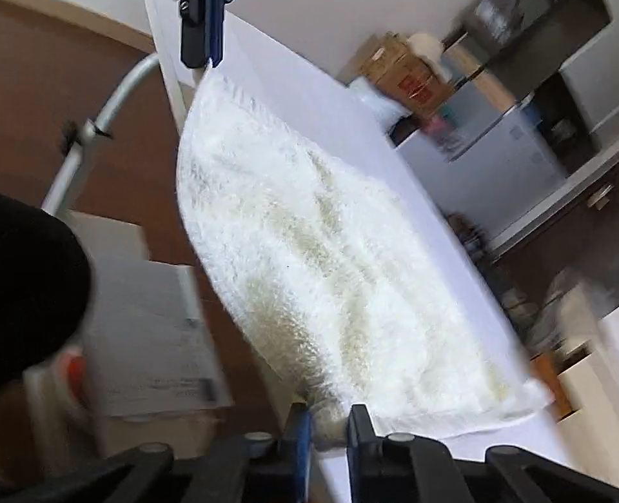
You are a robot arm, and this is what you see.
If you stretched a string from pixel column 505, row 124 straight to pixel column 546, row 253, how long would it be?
Pixel column 505, row 124 and pixel column 546, row 253 are 1.34 m apart.
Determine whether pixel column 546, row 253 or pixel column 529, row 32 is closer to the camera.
The nearer to the camera, of pixel column 546, row 253 and pixel column 529, row 32, is pixel column 529, row 32.
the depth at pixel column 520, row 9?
The distance from the camera to pixel column 520, row 9 is 2.14 m.
